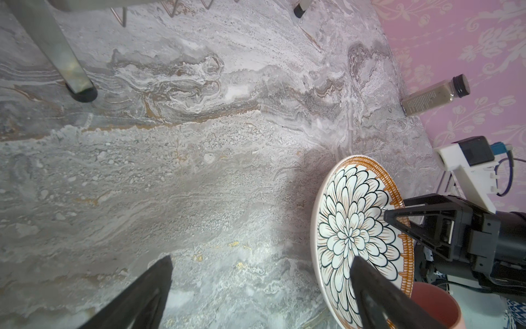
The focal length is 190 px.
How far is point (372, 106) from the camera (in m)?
0.38
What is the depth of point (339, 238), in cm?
24.8
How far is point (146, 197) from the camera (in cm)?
15.1
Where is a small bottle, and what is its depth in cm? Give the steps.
Pixel: (437, 95)
Edge pixels: (431, 85), (439, 105)
Apparent size = sqrt((439 - 431)**2 + (105 - 85)**2) = 22 px
Physical size ~ 4.4 cm
Distance = focal length * physical size / apparent size = 190 * 4.4 / 22 = 38.0 cm
